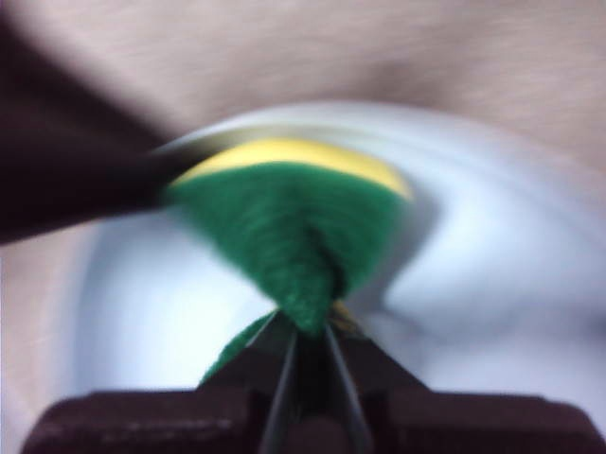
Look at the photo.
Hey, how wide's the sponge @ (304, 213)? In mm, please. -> approximately 66mm
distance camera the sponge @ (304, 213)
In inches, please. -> approximately 5.3in
